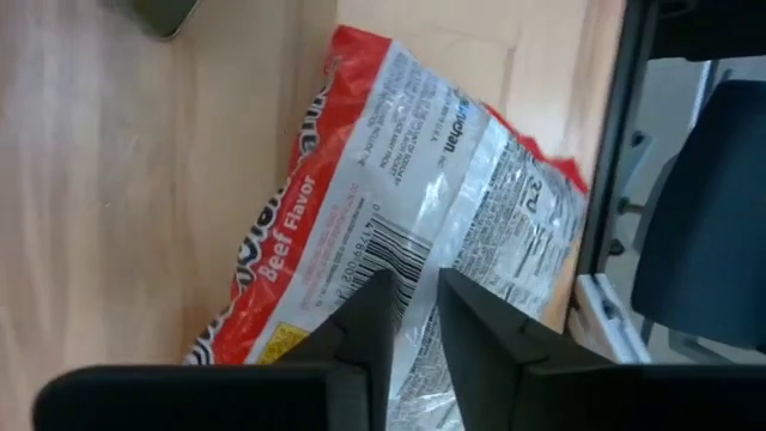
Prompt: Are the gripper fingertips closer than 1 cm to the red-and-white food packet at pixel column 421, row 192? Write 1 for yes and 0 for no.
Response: 0

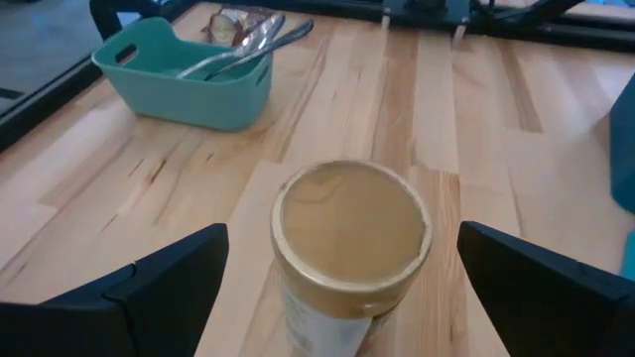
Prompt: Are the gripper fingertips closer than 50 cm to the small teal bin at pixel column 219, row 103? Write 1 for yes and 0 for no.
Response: 1

